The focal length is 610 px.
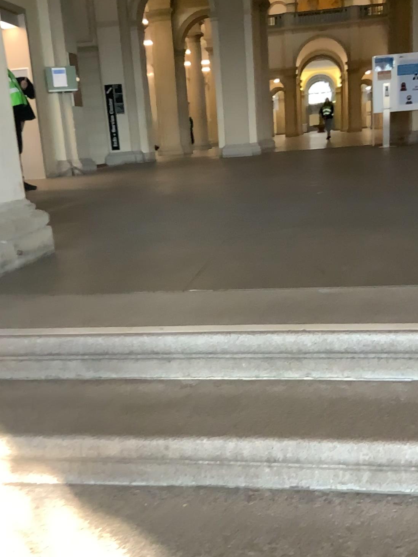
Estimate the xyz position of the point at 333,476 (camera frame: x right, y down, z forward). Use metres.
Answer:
(0.28, 0.44, 1.37)

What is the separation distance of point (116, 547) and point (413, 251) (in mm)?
1677

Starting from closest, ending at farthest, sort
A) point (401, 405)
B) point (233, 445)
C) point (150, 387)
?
point (233, 445) → point (401, 405) → point (150, 387)

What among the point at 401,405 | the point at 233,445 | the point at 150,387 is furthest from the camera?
the point at 150,387

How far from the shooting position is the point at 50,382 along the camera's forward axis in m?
1.76

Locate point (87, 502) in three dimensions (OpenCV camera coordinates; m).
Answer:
(-0.28, 0.52, 1.43)

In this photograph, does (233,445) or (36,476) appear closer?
(233,445)

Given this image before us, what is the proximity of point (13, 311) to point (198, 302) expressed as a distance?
23.7 inches

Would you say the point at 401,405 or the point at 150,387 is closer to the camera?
the point at 401,405

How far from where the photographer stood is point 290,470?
1.39 m

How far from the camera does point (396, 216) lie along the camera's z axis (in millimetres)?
3308

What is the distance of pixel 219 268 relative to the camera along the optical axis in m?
2.35

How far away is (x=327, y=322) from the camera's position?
164cm

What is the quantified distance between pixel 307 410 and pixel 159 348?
458mm

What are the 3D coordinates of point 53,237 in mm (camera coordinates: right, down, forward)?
(-869, -232, 3407)

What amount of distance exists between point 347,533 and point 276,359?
0.51 m

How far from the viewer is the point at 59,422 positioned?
151 cm

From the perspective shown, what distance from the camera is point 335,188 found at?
15.3 ft

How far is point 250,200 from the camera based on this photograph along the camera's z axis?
4342 millimetres

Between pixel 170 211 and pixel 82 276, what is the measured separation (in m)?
1.75

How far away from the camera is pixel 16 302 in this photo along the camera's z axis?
207 cm

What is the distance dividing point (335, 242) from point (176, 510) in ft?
5.32
